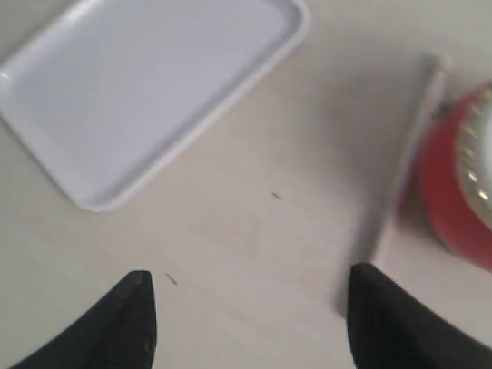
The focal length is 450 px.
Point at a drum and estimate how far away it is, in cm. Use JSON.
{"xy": [477, 153], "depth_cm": 24.8}
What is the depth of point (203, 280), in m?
0.353
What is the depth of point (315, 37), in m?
0.392
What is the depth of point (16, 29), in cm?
45.2
